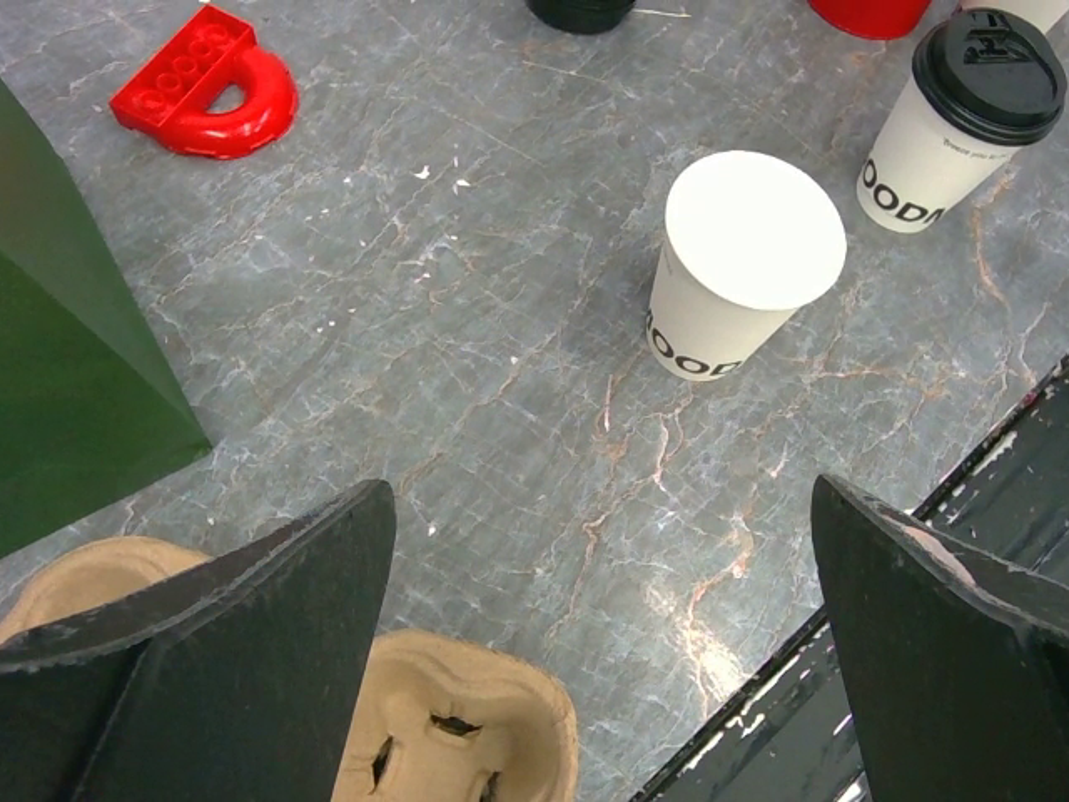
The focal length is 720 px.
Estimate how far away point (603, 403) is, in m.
0.413
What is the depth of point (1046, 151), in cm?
56.0
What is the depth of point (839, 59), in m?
0.562
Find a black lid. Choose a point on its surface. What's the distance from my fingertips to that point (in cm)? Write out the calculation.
Where the fingertips would meet: pixel (599, 493), depth ≈ 14.9 cm
Black lid: pixel (989, 74), depth ≈ 39.7 cm
Ahead = object depth - fingertip depth = 39.7 - 14.9 = 24.8 cm
Right of the fingertips ≈ 21.3 cm
Down from the fingertips ≈ -20.1 cm
Distance = √(ahead² + right² + down²) = √(24.8² + 21.3² + (-20.1)²) = 38.4 cm
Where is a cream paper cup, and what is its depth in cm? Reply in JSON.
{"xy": [752, 243], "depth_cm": 33.6}
